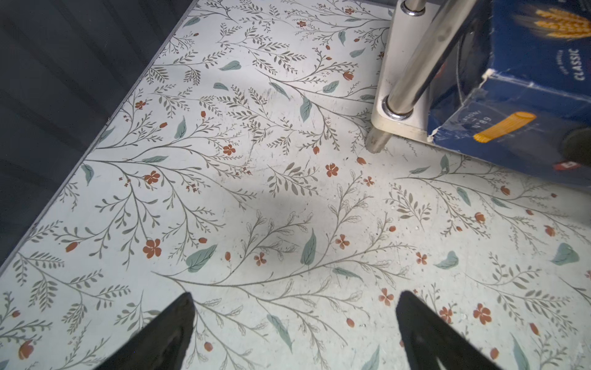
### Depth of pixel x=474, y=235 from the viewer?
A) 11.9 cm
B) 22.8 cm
B

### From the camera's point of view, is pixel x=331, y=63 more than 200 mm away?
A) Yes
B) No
A

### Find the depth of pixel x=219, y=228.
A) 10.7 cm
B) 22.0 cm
B

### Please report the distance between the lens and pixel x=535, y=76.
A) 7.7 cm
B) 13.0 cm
B

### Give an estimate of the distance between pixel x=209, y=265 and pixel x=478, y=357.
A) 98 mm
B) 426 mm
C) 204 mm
C

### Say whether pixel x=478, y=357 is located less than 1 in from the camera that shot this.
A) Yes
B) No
B

